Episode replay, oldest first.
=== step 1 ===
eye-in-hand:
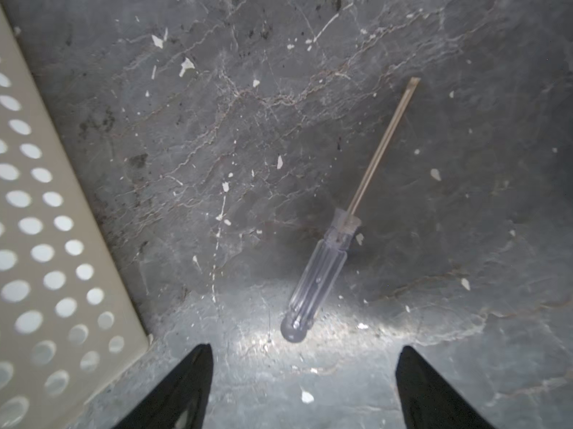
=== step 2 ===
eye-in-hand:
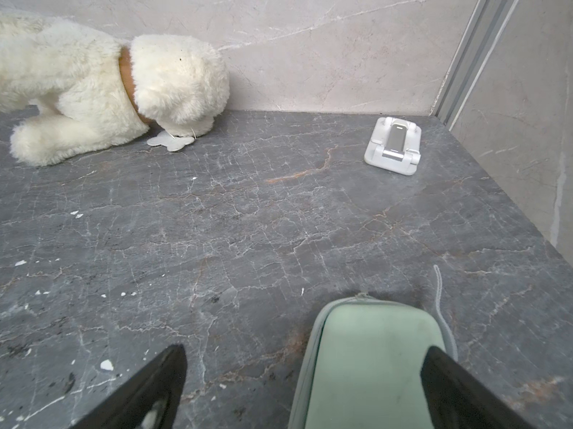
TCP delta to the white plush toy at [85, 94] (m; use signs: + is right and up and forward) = -0.233, 0.082, 0.207
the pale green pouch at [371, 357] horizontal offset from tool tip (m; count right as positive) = 0.032
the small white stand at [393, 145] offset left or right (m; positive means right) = 0.105
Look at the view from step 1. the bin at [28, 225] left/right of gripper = left
